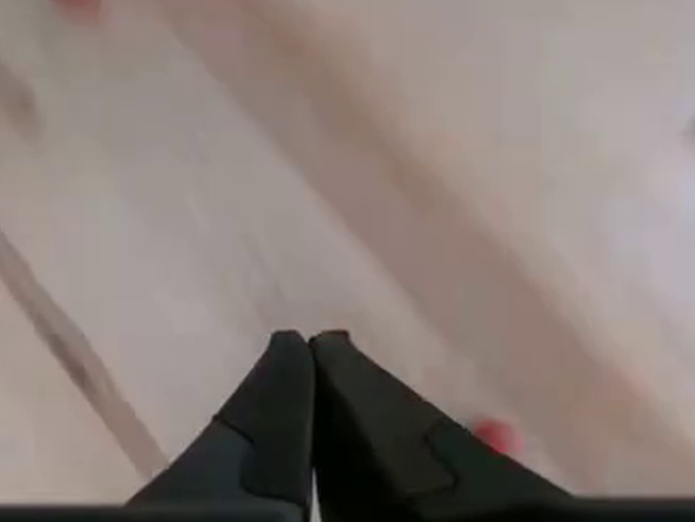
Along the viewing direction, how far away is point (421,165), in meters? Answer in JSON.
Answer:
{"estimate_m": 0.200}
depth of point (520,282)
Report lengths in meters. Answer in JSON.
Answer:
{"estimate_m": 0.196}
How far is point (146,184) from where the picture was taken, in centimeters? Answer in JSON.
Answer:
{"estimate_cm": 19.9}
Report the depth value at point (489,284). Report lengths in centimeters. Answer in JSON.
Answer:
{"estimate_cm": 19.6}
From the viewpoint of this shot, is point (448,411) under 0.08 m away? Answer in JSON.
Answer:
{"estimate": false}
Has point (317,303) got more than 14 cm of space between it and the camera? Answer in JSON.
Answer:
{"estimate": true}
